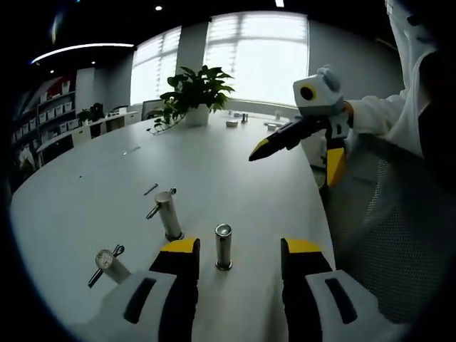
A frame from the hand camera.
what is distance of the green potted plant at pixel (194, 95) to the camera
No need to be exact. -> about 69 cm
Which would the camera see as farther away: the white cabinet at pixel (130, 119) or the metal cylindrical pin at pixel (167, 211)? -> the white cabinet
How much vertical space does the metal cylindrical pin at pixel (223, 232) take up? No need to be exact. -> about 6 cm
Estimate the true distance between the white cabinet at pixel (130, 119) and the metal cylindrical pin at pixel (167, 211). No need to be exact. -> about 333 cm
